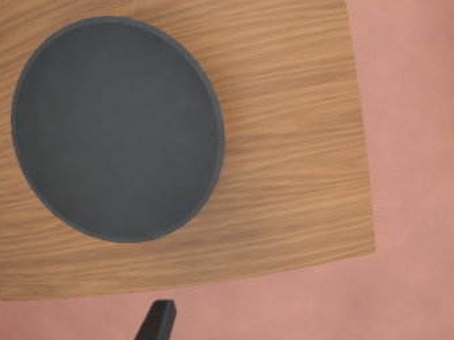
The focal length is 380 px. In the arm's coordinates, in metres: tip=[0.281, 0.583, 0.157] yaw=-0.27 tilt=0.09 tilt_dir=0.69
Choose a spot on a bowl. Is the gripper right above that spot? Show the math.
Bowl: pixel (117, 129)
Where the gripper would land: (290, 167)
Offset right in the image ≈ -0.093 m
Offset up in the image ≈ 0.027 m
Image right, in the arm's axes = (cos(yaw), sin(yaw)) = (cos(-0.27), sin(-0.27)) = (0.964, -0.267)
Image up, in the arm's axes = (-sin(yaw), cos(yaw)) = (0.267, 0.964)
Move = offset right * image right + offset up * image up = -0.093 * (0.964, -0.267) + 0.027 * (0.267, 0.964) = (-0.082, 0.051) m
Goal = tip + move = (0.281, 0.583) + (-0.082, 0.051) = (0.199, 0.634) m
Length of the move = sqrt((-0.082)^2 + 0.051^2) = 0.097 m
Lined up (within 0.02 m)? 0.097 >= 0.02, so no
